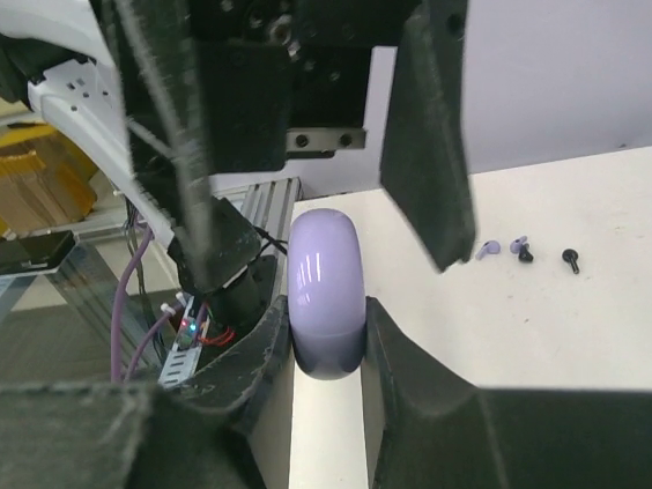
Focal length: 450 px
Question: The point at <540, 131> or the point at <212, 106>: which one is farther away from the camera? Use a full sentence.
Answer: Depth comparison of the point at <540, 131> and the point at <212, 106>: the farther is the point at <540, 131>.

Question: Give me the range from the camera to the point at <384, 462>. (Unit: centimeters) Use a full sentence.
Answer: Seen from the camera, the point at <384, 462> lies at a depth of 8.5 cm.

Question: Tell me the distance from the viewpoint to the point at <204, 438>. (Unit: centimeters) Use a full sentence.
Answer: From the viewpoint of this photo, the point at <204, 438> is 4.6 cm away.

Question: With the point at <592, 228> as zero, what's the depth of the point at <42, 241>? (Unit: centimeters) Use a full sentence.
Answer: Taking the point at <592, 228> as the reference, the point at <42, 241> is farther away by 24.0 cm.

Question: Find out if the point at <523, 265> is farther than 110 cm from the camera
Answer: no

